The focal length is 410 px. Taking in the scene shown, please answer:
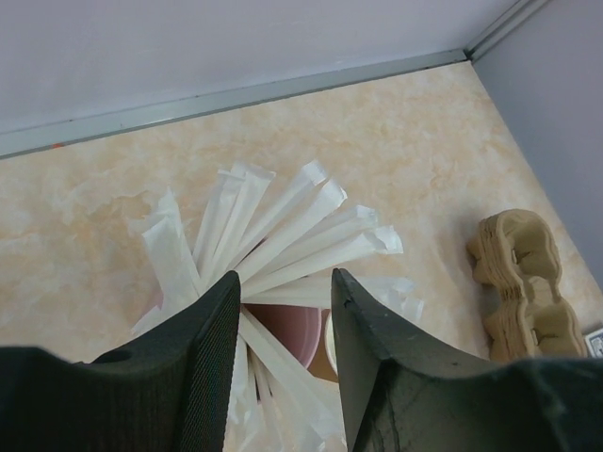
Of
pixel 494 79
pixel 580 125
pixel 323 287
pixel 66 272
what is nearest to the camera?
pixel 323 287

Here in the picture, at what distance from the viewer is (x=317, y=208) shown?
0.781ft

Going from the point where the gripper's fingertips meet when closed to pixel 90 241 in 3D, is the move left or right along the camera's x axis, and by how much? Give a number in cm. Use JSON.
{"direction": "left", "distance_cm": 19.0}

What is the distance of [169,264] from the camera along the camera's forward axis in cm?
17.8

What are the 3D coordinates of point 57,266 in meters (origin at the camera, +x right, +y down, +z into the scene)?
(-0.217, 0.036, 0.350)

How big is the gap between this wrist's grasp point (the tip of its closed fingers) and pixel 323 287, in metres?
0.120

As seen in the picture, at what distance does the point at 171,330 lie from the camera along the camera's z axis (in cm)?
8.8

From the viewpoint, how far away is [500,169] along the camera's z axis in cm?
68.1

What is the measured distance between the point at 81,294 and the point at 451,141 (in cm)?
55.6

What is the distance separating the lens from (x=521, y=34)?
722mm

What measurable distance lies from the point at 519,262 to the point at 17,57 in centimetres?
61.7

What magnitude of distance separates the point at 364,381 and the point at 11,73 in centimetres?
37.8

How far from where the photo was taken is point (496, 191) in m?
0.657

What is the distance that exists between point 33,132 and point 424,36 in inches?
22.22

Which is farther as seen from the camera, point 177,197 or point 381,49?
point 381,49

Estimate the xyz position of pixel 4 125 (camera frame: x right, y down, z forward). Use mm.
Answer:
(-282, -95, 371)

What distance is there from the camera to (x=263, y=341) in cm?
26.2

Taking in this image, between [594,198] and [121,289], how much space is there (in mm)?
764

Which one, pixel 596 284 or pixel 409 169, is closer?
pixel 409 169

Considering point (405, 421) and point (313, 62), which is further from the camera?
point (313, 62)

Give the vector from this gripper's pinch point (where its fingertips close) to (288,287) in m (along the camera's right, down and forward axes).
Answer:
(-0.003, 0.022, 0.126)

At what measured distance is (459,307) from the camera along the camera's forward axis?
54.6 cm

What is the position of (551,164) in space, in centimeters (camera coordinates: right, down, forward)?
(45.1, -11.2, 74.8)

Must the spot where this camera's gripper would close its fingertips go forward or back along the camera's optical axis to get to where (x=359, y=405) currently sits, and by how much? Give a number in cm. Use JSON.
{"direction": "back", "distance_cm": 5.6}

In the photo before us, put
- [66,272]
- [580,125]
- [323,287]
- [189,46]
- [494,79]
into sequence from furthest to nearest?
[494,79], [580,125], [189,46], [66,272], [323,287]

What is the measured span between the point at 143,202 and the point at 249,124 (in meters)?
0.162

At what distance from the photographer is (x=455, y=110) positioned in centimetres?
67.8
